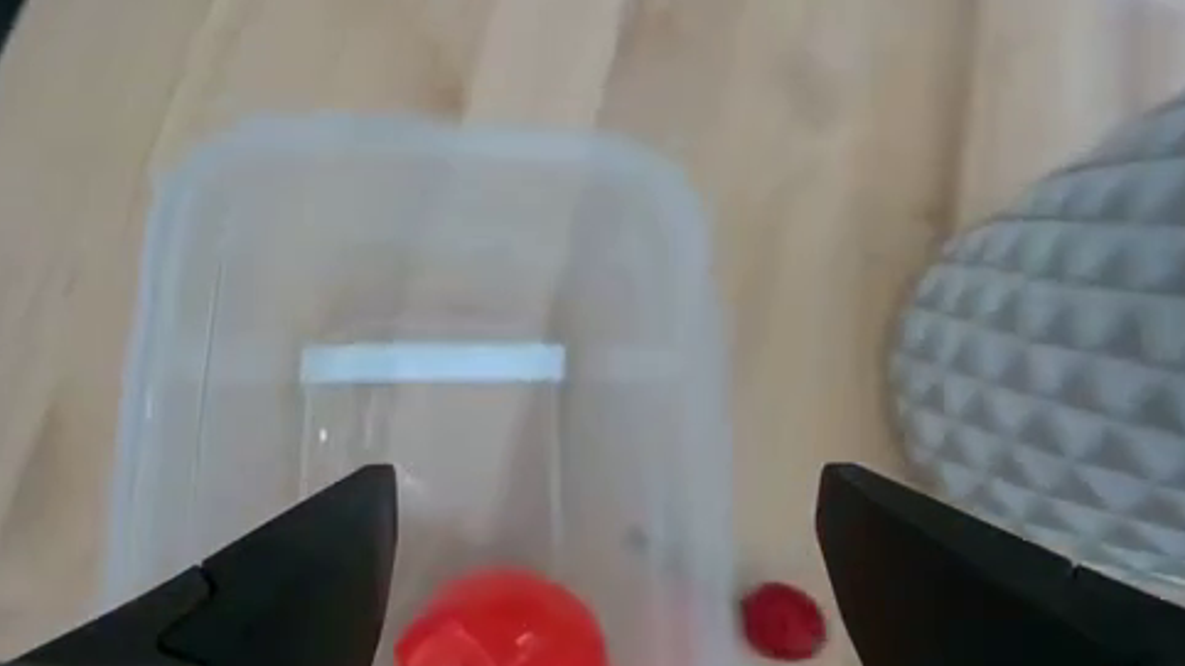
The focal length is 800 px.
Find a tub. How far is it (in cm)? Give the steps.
Pixel: (419, 379)
Endpoints: (121, 457), (728, 457)
Apparent size = 728 - 121 = 607 px
Actual size: about 18.9 cm
Distance = focal length * actual size / apparent size = 800 * 18.9 / 607 = 24.9 cm
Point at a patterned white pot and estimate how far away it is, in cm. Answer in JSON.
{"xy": [1117, 379], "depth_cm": 18.5}
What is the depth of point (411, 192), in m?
0.268
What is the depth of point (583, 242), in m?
0.272
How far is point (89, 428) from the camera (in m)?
0.241
